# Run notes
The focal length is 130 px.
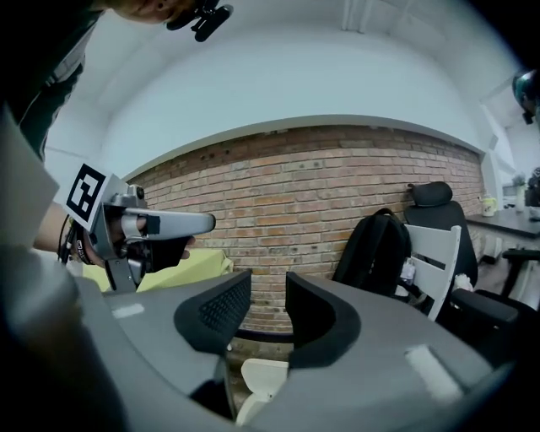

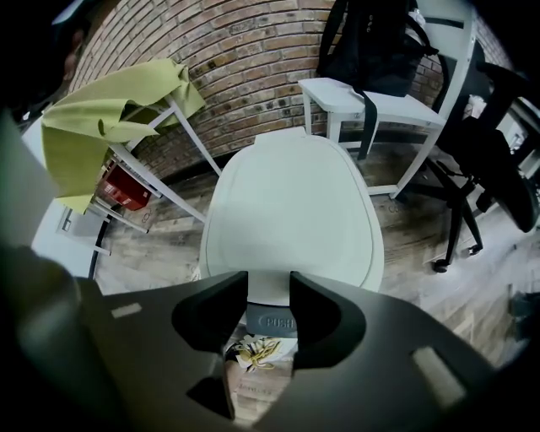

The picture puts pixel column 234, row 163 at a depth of 18 cm.
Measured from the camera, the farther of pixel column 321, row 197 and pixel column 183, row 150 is pixel column 183, row 150.
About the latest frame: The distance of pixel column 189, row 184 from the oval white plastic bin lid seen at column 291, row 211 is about 104 cm.
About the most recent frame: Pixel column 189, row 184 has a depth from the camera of 91 cm.
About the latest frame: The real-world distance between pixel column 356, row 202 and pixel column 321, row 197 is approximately 4 cm.
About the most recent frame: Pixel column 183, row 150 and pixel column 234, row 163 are 86 cm apart.
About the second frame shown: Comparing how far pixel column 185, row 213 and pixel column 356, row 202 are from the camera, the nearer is pixel column 356, row 202.
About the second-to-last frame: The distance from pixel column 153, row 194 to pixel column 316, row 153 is 129 cm.
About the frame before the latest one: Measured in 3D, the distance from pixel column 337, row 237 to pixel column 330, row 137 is 58 cm.
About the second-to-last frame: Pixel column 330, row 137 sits 65 cm from the camera.
